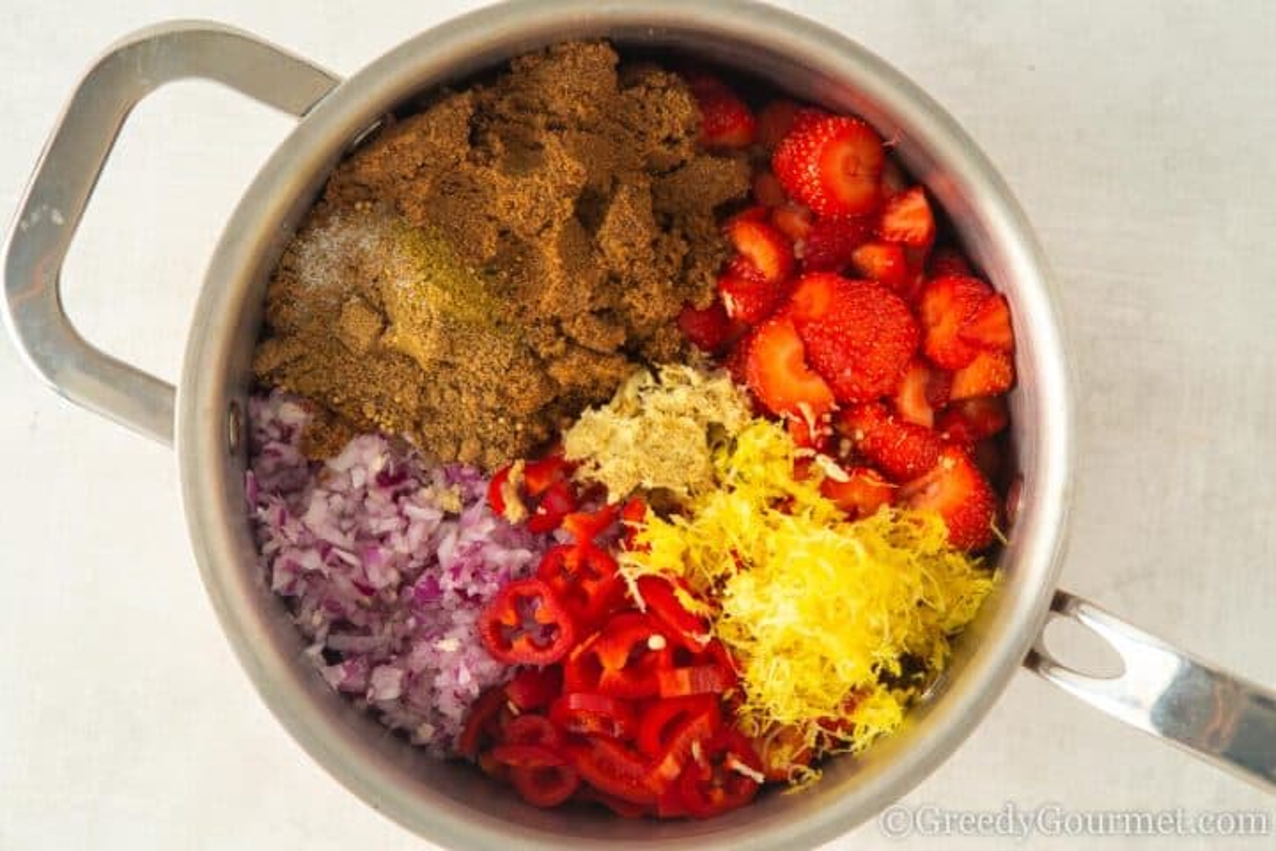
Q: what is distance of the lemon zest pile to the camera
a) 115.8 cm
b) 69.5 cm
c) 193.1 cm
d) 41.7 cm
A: d)
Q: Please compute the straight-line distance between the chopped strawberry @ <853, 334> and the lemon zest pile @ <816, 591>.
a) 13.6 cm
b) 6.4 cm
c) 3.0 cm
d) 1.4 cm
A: b)
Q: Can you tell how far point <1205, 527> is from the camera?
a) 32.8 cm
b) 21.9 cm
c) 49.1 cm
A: c)
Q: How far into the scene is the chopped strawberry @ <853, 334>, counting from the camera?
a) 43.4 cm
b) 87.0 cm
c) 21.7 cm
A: a)
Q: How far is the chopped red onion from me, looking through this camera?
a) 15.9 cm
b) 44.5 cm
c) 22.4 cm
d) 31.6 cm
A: b)
